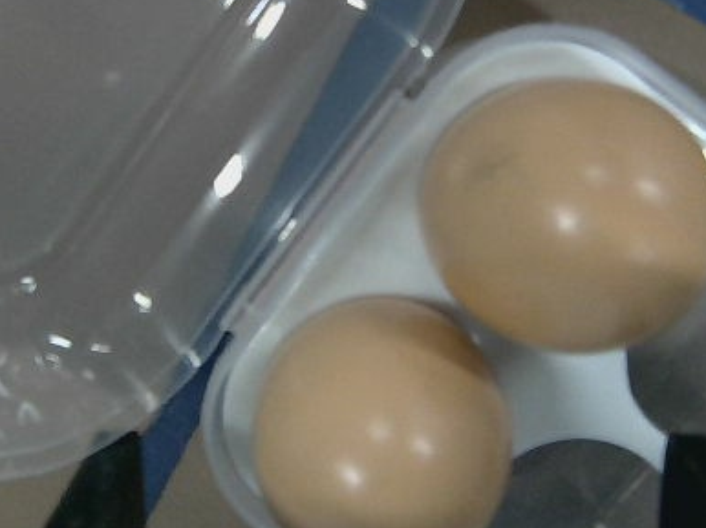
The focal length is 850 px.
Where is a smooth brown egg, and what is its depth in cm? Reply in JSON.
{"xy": [383, 422], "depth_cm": 12.1}
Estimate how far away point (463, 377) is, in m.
0.13
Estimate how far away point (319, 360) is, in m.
0.13
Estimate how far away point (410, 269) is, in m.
0.14
